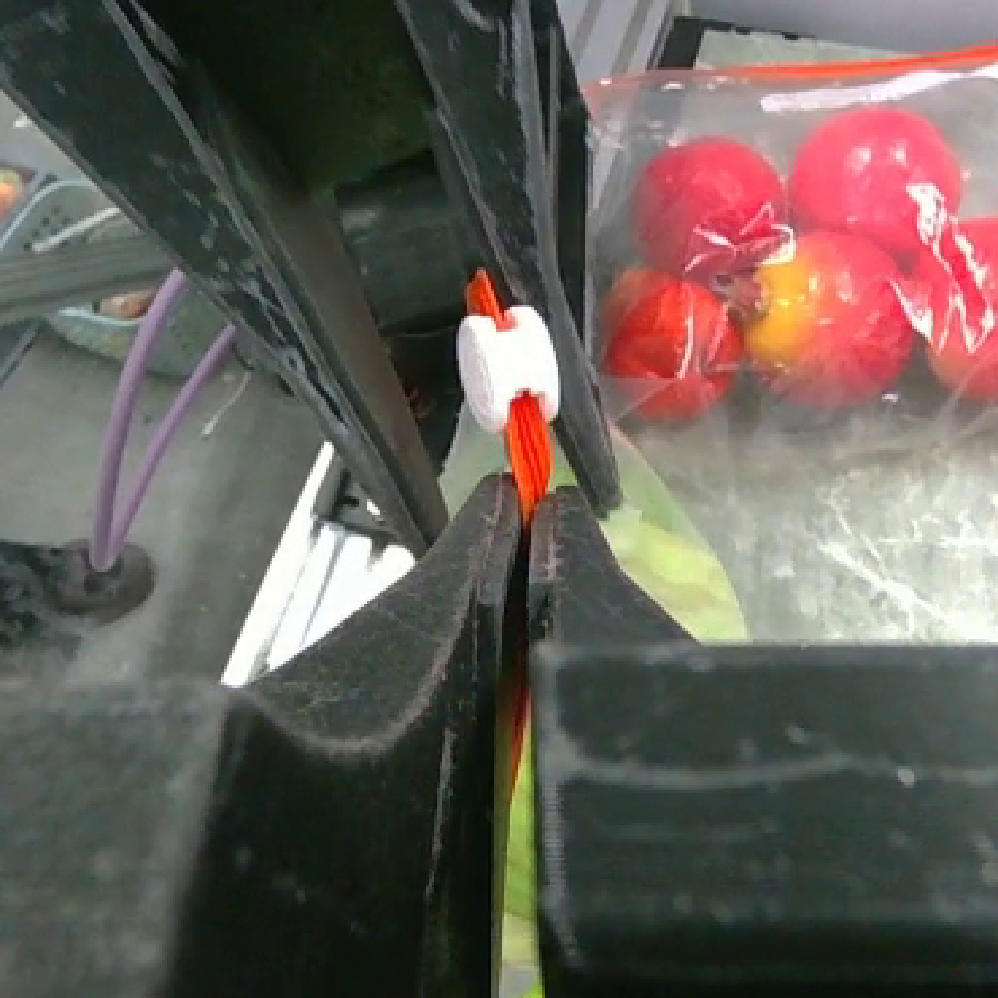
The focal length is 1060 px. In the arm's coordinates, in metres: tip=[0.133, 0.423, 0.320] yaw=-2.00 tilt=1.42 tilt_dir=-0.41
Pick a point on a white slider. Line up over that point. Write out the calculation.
White slider: pixel (505, 360)
Where the gripper would land: (626, 823)
Gap right in the image ≈ -0.006 m
Gap up in the image ≈ 0.015 m
Image right, in the arm's axes = (cos(yaw), sin(yaw)) = (cos(-2.00), sin(-2.00)) = (-0.416, -0.909)
Image up, in the arm's axes = (-sin(yaw), cos(yaw)) = (0.909, -0.416)
Move = gap right · image right + gap up · image up = -0.006 · (-0.416, -0.909) + 0.015 · (0.909, -0.416) = (0.016, -0.001) m
New position = tip + move = (0.133, 0.423) + (0.016, -0.001) = (0.149, 0.422) m
Length of the move = √(0.016² + (-0.001)²) = 0.016 m
Lined up before moving (within 0.02 m)? 0.016 < 0.02, so yes
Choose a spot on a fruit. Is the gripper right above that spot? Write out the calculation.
Fruit: pixel (708, 198)
Where the gripper would land: (626, 823)
Gap right in the image ≈ 0.043 m
Gap up in the image ≈ 0.248 m
Image right, in the arm's axes = (cos(yaw), sin(yaw)) = (cos(-2.00), sin(-2.00)) = (-0.416, -0.909)
Image up, in the arm's axes = (-sin(yaw), cos(yaw)) = (0.909, -0.416)
Move = gap right · image right + gap up · image up = 0.043 · (-0.416, -0.909) + 0.248 · (0.909, -0.416) = (0.208, -0.142) m
New position = tip + move = (0.133, 0.423) + (0.208, -0.142) = (0.341, 0.281) m
Length of the move = √(0.208² + (-0.142)²) = 0.252 m
Lined up (within 0.02 m)? 0.252 ≥ 0.02, so no
